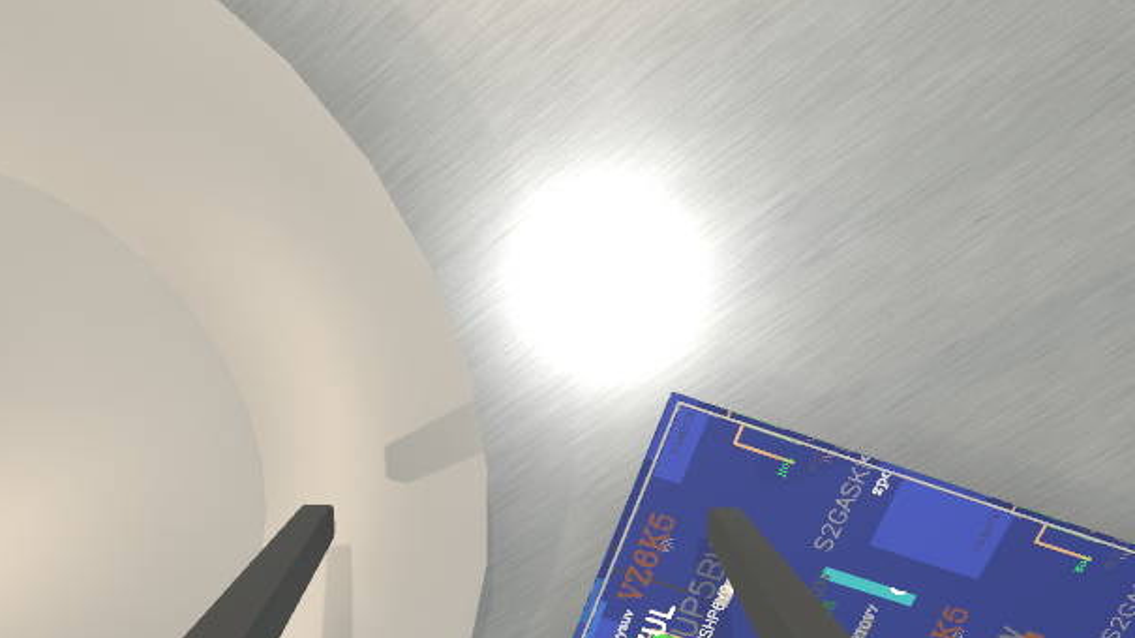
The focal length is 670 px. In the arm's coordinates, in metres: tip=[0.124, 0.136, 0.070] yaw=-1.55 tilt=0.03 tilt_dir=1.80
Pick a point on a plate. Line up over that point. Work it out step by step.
Plate: at (175, 385)
Where the gripper would land: (525, 475)
Error right in the picture ≈ -0.083 m
Error up in the picture ≈ 0.023 m
Picture right, in the arm's axes = (cos(yaw), sin(yaw)) = (cos(-1.55), sin(-1.55)) = (0.021, -1.000)
Picture up, in the arm's axes = (-sin(yaw), cos(yaw)) = (1.000, 0.021)
Move = error right × picture right + error up × picture up = -0.083 × (0.021, -1.000) + 0.023 × (1.000, 0.021) = (0.021, 0.083) m
Goal = tip + move = (0.124, 0.136) + (0.021, 0.083) = (0.145, 0.219) m
Distance to move = √(0.021² + 0.083²) = 0.086 m
Lined up before the move (within 0.02 m)? 0.086 ≥ 0.02, so no
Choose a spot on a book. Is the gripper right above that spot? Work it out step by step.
Book: at (893, 577)
Where the gripper would land: (525, 475)
Error right in the picture ≈ 0.089 m
Error up in the picture ≈ -0.020 m
Picture right, in the arm's axes = (cos(yaw), sin(yaw)) = (cos(-1.55), sin(-1.55)) = (0.021, -1.000)
Picture up, in the arm's axes = (-sin(yaw), cos(yaw)) = (1.000, 0.021)
Move = error right × picture right + error up × picture up = 0.089 × (0.021, -1.000) + (-0.020) × (1.000, 0.021) = (-0.018, -0.089) m
Goal = tip + move = (0.124, 0.136) + (-0.018, -0.089) = (0.106, 0.047) m
Distance to move = √((-0.018)² + (-0.089)²) = 0.091 m
Lined up (within 0.02 m)? 0.091 ≥ 0.02, so no
